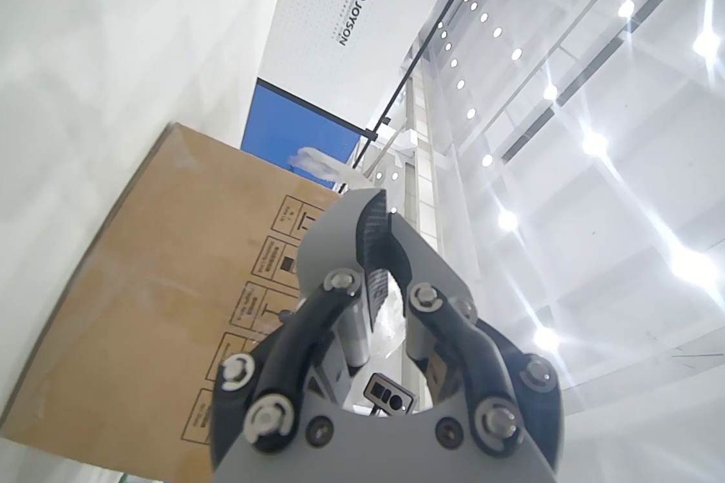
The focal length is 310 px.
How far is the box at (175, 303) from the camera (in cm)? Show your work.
True span ~ 24.3 cm
Edges: (97, 465), (248, 154)
Span in pixels = sqrt((248 - 97)**2 + (465 - 154)**2) = 346 px
Depth = focal length * true span / span in pixels = 310 * 24.3 / 346 = 21.8 cm
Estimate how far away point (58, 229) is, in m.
0.163
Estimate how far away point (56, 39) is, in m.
0.115
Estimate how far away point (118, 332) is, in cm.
19.3
